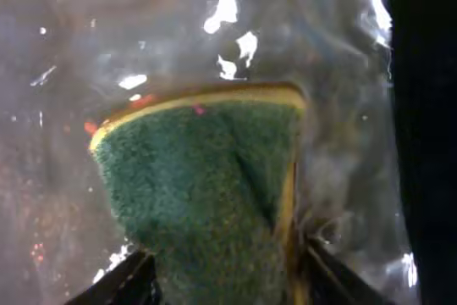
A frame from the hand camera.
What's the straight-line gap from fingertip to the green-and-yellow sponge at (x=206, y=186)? 3.1 centimetres
